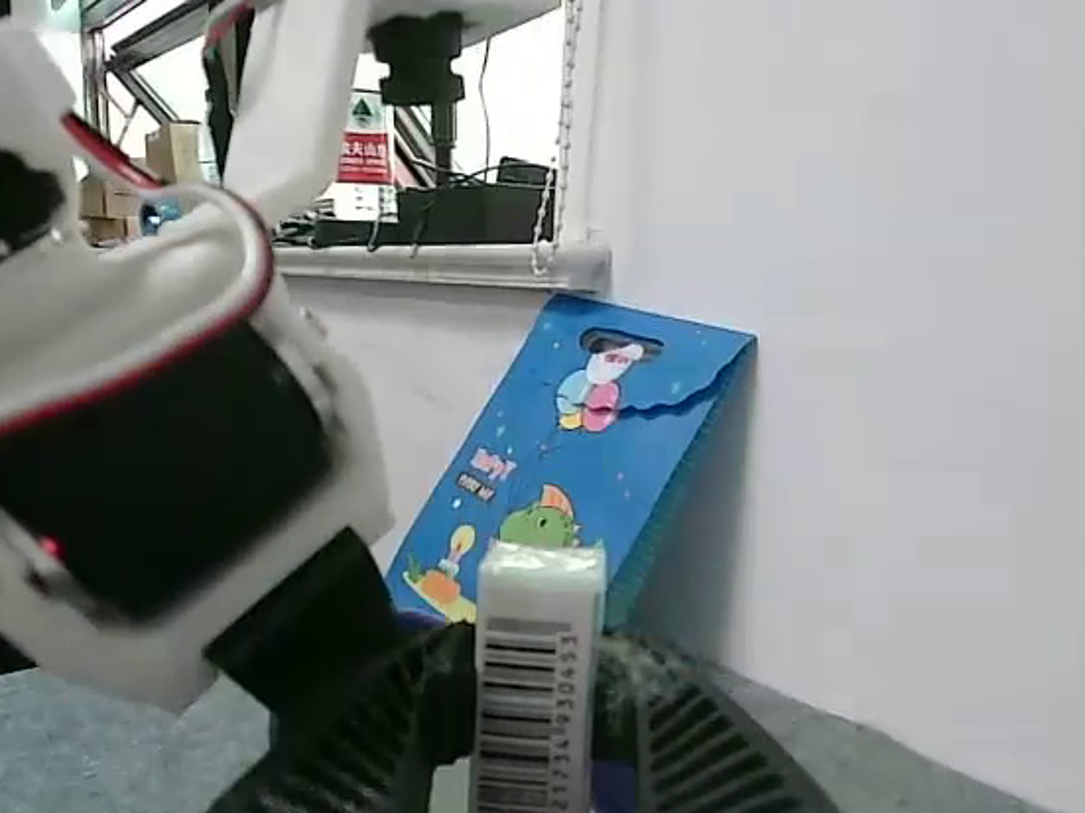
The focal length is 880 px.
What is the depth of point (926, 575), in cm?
47.9
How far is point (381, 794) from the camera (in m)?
0.090
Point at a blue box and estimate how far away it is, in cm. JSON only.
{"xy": [591, 475], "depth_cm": 56.1}
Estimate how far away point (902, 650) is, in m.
0.494
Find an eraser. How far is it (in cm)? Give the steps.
Position in the image: (528, 749)
Opposite edges: (475, 742), (589, 750)
Span in pixels = sqrt((589 - 475)**2 + (750 - 742)**2) = 114 px
Physical span ~ 1.5 cm
Distance from the camera = focal length * physical span / span in pixels = 880 * 1.5 / 114 = 11.6 cm
